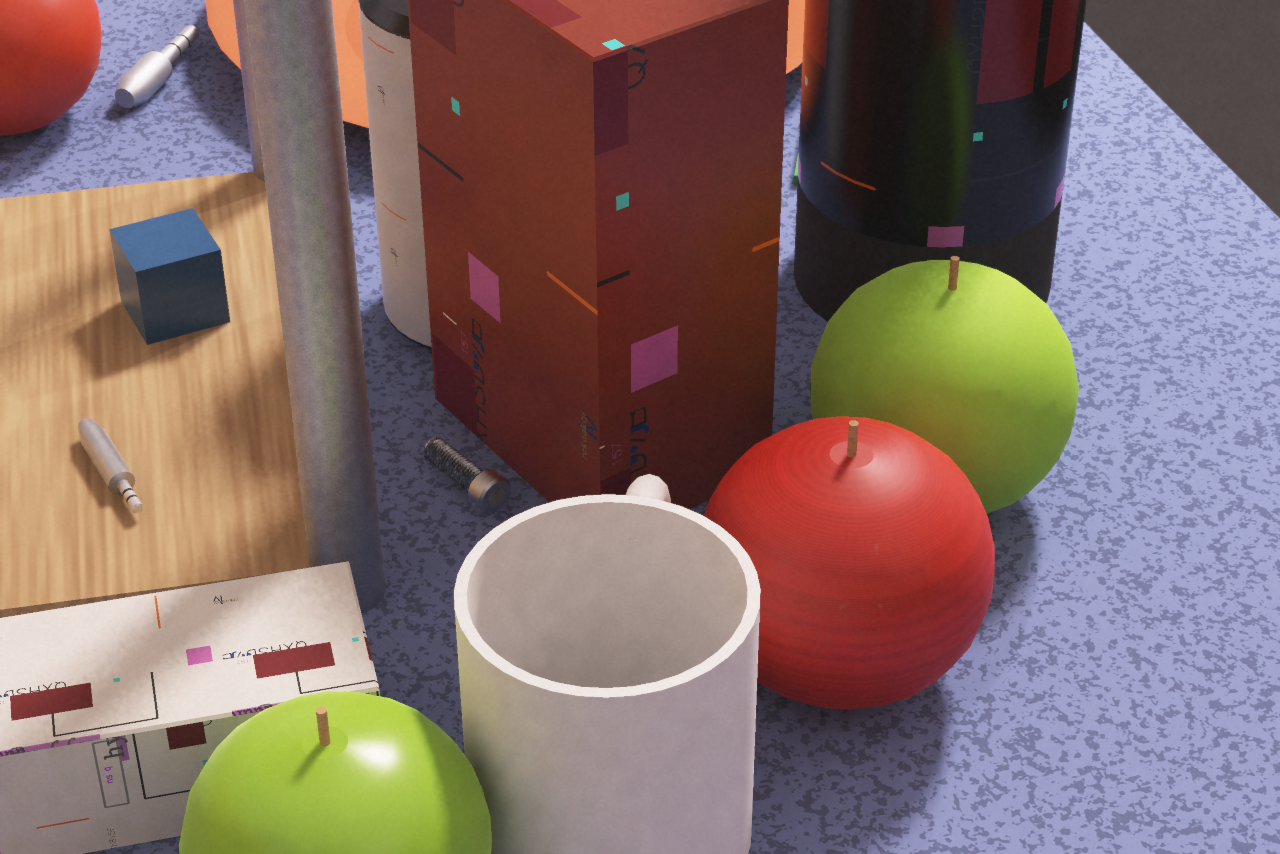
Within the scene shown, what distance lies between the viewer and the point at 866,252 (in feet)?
2.51

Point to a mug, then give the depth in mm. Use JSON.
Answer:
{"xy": [611, 628], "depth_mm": 613}

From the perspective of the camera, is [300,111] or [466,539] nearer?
[300,111]

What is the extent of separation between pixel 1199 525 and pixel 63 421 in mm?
347

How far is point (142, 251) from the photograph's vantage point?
0.76 m

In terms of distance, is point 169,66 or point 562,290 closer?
point 562,290

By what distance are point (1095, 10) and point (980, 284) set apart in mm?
1705

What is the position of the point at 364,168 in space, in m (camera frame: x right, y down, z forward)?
(-0.101, -0.095, 0.871)

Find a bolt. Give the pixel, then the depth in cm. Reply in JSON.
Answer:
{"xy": [469, 476], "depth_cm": 71.2}

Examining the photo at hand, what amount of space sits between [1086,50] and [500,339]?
1.141ft

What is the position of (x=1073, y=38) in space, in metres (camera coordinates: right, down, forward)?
(0.134, -0.120, 0.733)

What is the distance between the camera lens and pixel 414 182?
0.73 meters

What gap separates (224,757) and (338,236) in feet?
0.45

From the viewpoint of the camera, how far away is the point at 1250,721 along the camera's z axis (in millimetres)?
640

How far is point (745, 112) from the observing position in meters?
0.64

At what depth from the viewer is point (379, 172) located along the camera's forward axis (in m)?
0.75

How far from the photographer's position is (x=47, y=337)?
0.77 metres

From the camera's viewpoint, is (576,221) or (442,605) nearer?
(576,221)

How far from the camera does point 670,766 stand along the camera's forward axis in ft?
1.80
